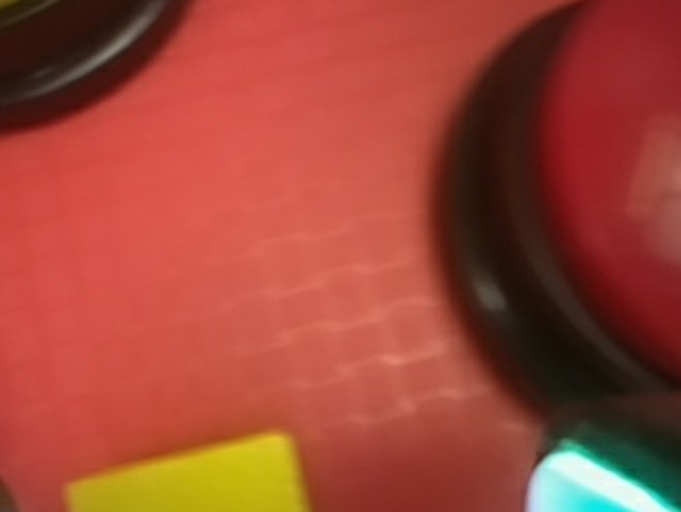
depth reading for point (655, 19) = 3.9in
point (395, 308) camera range = 4.7in
more distant of point (634, 71) / point (347, 207) = Point (347, 207)
more remote of point (73, 393) and point (457, 62) = Point (457, 62)
depth of point (448, 160) = 4.9in
direct distance point (655, 19)–point (634, 71) = 0.4in
point (457, 62) to point (73, 393) straight line = 3.6in
